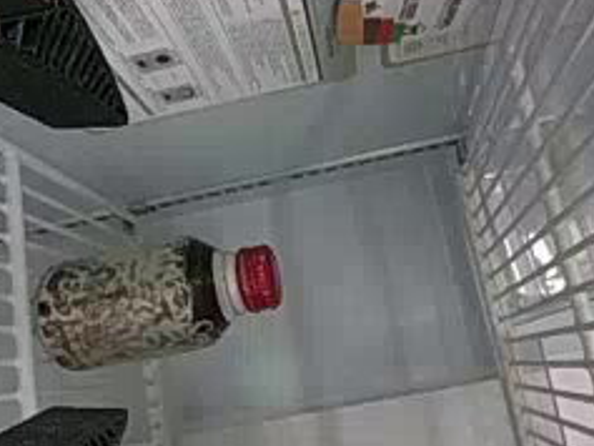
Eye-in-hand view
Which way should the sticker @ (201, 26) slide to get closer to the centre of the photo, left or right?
right
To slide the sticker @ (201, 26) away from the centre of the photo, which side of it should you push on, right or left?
right
